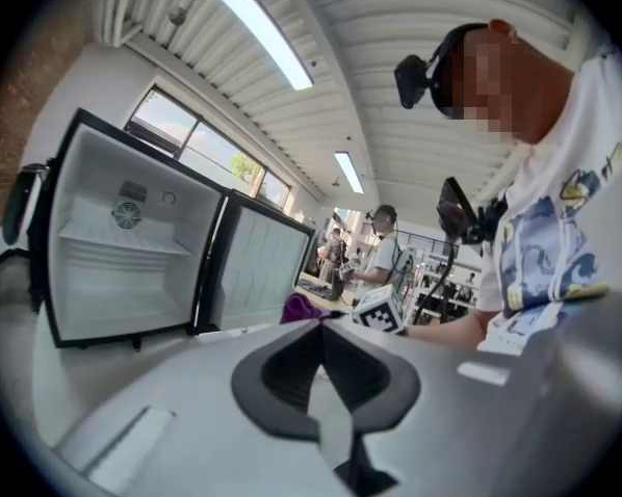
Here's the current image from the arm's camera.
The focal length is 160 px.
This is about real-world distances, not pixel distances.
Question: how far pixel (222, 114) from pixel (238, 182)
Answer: approx. 126.3 cm

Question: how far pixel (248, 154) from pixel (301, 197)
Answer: approx. 164.3 cm

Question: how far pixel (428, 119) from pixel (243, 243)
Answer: approx. 209.9 cm

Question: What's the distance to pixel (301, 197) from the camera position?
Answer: approx. 391.4 cm

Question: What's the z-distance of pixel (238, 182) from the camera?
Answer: approx. 280.1 cm

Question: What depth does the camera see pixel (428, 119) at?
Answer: approx. 112.7 cm

